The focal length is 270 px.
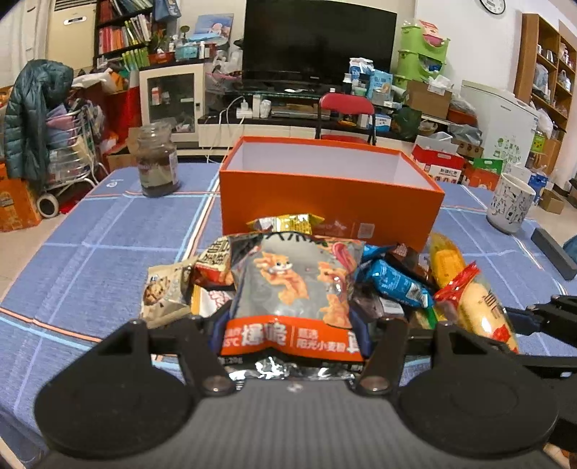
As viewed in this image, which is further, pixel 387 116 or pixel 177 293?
pixel 387 116

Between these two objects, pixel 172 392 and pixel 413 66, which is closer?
pixel 172 392

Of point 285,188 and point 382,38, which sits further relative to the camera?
point 382,38

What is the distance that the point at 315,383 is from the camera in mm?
60

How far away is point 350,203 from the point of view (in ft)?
1.037

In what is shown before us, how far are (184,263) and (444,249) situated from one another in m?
0.291

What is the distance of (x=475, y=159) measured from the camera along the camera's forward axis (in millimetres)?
1431

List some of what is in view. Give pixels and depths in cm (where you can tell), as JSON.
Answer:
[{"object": "open orange box", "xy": [325, 195], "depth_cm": 31.0}, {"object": "black bar", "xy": [554, 253]}, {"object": "white patterned mug", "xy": [509, 204], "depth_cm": 42.2}, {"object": "glass jar", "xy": [157, 162]}, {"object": "red chair", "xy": [346, 108], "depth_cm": 129.5}, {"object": "blue checked cloth", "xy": [90, 260], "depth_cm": 29.6}]

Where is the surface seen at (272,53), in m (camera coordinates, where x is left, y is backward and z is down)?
(0.172, -1.491, -1.252)

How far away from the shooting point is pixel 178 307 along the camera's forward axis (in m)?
0.222

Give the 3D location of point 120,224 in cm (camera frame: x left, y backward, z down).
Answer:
(28.9, -37.0, -2.4)

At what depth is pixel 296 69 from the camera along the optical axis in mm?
1553

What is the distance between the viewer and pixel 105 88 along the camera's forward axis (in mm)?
1101

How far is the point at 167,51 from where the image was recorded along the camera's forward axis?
1.297 meters

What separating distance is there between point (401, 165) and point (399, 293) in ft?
0.918

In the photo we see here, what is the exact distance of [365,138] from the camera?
1495 millimetres

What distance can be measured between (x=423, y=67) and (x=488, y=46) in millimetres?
901

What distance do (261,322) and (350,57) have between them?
1896 mm
